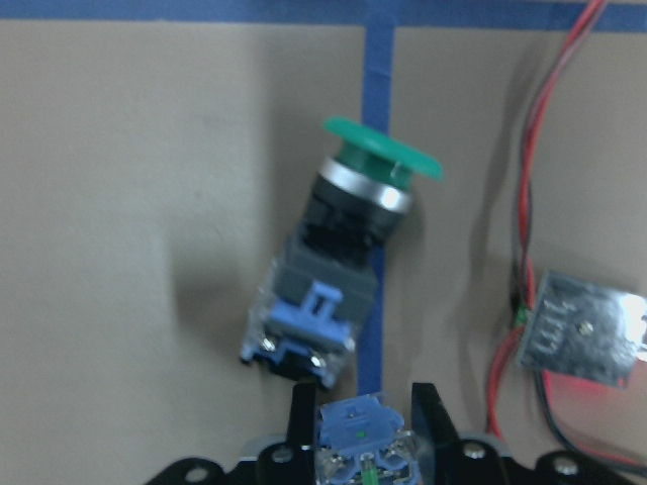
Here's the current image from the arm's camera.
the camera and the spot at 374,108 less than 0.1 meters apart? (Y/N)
N
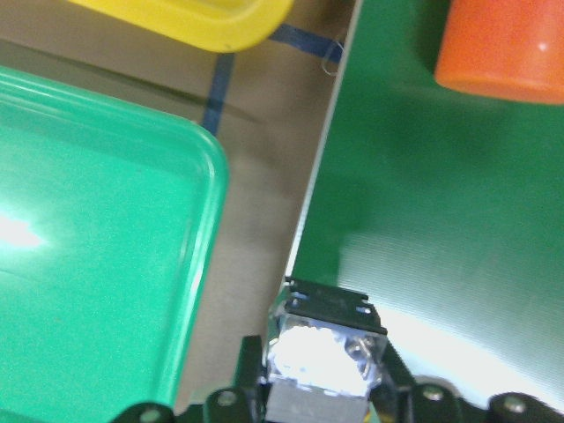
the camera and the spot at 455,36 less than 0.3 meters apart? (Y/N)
Y
